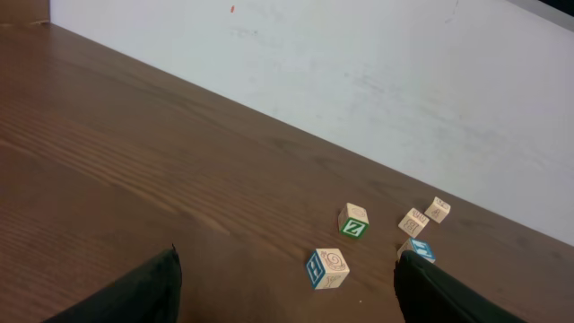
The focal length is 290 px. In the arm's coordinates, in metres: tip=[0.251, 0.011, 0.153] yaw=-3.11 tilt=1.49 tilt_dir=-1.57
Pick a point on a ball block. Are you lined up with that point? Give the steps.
Ball block: at (413, 223)
Spot straight below the gripper: below the picture
Error right in the picture ≈ 0.257 m
Error up in the picture ≈ 0.262 m
Picture right, in the arm's axes = (cos(yaw), sin(yaw)) = (cos(-3.11), sin(-3.11)) = (-1.000, -0.032)
Picture up, in the arm's axes = (-sin(yaw), cos(yaw)) = (0.032, -1.000)
Move = error right × picture right + error up × picture up = 0.257 × (-1.000, -0.032) + 0.262 × (0.032, -1.000) = (-0.249, -0.270) m
New position = tip + move = (0.251, 0.011) + (-0.249, -0.270) = (0.002, -0.259) m
Length of the move = √((-0.249)² + (-0.270)²) = 0.367 m
Lined up (within 0.02 m)? 0.367 ≥ 0.02, so no
